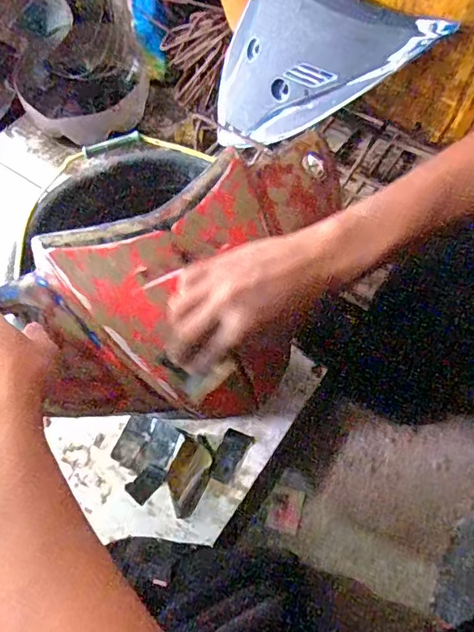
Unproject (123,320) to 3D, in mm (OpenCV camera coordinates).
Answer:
(-94, 4, 416)

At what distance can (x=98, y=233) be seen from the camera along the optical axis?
0.410 metres

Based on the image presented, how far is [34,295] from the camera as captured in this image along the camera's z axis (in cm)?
41.2

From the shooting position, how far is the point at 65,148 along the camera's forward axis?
3.252 ft

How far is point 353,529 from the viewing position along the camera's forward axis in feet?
2.336

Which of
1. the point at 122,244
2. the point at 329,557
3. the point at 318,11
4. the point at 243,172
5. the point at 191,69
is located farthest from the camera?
the point at 191,69

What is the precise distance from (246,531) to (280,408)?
0.178 meters

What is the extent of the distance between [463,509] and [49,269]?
2.144 feet

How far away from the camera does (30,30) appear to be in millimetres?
1028

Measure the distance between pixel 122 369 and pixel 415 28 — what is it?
0.500 m

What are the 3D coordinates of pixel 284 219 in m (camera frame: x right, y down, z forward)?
(0.044, -0.089, 0.465)

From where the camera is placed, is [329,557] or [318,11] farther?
[329,557]

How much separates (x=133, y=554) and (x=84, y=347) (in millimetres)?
352

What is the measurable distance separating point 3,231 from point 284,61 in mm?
571

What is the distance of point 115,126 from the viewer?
980 mm

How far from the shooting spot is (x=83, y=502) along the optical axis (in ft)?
2.299

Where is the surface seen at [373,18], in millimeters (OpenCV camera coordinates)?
(158, -344, 580)

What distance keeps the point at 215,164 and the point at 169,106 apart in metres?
0.622

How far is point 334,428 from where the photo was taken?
776mm

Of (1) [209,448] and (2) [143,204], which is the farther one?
(1) [209,448]

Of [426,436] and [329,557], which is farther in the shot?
[426,436]

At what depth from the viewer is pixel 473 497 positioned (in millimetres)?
731

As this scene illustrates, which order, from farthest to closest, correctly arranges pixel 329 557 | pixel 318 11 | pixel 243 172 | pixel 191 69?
pixel 191 69 → pixel 329 557 → pixel 318 11 → pixel 243 172
